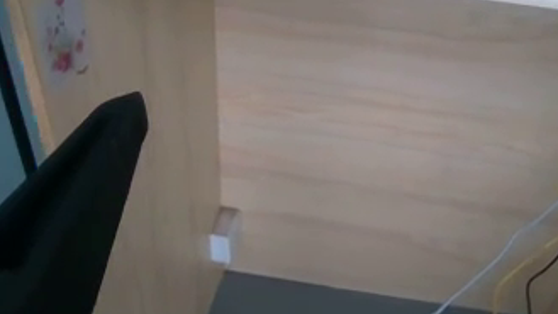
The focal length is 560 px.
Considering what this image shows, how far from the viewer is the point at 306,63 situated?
0.902m

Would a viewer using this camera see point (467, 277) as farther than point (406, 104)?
Yes

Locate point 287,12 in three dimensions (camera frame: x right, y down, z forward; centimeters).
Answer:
(1.3, -22.3, 85.1)

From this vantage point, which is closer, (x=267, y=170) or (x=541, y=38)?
(x=541, y=38)

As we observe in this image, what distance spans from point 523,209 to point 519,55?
1.084 ft

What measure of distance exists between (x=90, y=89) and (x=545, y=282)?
3.206 feet

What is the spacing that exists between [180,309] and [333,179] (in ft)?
1.175

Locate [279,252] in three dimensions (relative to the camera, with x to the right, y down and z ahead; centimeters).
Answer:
(0.0, 20.6, 121.2)

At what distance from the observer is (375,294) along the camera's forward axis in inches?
48.04

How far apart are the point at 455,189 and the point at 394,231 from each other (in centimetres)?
16.4

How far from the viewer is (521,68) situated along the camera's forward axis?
841mm

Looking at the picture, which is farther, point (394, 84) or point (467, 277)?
point (467, 277)

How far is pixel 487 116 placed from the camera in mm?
907

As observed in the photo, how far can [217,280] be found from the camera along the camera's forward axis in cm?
122.6

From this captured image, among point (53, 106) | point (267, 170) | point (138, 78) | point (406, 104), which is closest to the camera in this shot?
point (53, 106)

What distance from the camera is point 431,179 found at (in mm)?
1011

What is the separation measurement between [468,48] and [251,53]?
347 mm

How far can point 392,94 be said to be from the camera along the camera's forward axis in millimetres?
910

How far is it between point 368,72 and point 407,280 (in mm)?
528

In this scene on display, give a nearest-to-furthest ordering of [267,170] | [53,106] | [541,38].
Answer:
[53,106] → [541,38] → [267,170]

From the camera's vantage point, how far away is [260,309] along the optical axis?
1207mm

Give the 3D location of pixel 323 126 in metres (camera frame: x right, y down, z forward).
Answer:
(0.078, -0.053, 0.977)

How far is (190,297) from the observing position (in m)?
1.040
